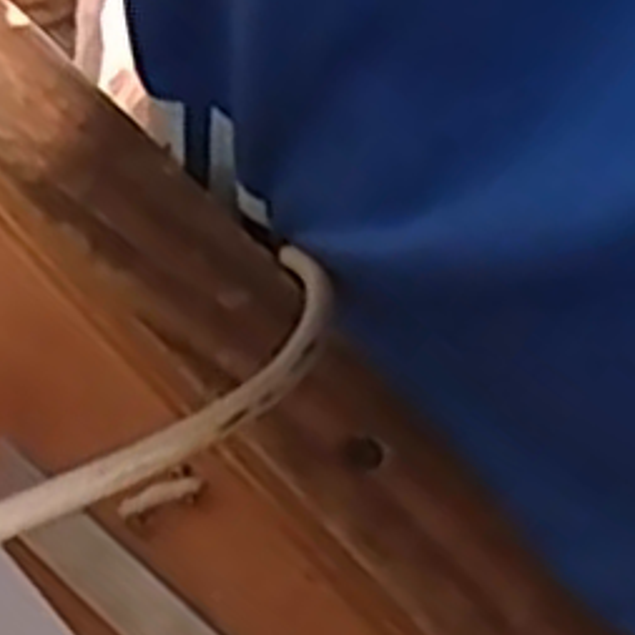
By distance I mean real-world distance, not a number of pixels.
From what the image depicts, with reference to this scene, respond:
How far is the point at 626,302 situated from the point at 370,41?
0.217 feet

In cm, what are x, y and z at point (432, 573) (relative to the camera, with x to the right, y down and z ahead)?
(2.5, 5.5, 32.4)

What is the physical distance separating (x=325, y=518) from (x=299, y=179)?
0.246ft

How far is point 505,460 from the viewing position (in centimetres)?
32.5

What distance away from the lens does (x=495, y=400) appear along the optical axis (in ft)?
1.02

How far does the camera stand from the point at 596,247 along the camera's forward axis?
256mm

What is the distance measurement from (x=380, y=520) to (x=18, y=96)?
15.5 cm

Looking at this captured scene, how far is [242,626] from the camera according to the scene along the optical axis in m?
0.36

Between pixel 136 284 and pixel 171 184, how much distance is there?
0.03 m

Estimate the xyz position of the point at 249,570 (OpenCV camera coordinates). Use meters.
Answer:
(-0.017, 0.063, 0.370)

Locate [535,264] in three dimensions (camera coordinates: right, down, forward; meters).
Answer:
(0.038, -0.009, 0.272)

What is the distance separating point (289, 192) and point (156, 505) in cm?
8.7

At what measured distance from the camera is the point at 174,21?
0.35 meters

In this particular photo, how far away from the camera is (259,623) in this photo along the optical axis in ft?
1.19

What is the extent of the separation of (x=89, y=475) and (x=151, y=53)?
0.14 meters

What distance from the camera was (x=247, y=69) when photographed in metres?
0.32

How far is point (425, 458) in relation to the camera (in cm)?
34.3

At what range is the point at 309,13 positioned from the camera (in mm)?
285
